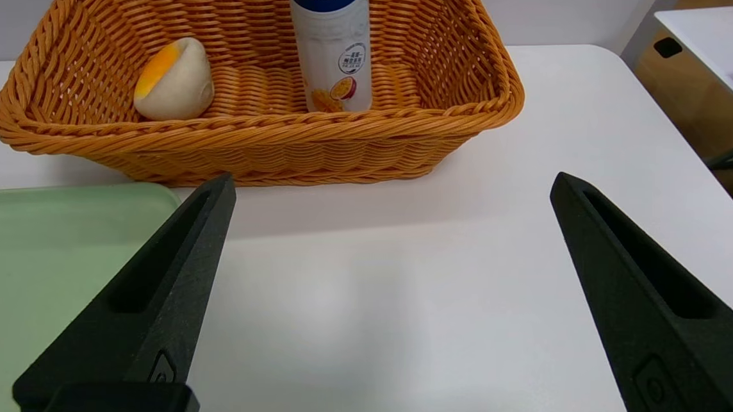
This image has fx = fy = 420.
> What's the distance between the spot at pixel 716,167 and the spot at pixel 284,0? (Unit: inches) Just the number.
58.0
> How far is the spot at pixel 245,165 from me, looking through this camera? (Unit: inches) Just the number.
11.0
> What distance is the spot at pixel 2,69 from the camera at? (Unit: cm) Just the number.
38.5
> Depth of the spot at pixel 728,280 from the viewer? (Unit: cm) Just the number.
29.3
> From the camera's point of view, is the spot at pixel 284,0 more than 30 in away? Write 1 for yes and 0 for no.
0
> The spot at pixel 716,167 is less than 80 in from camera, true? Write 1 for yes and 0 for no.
1
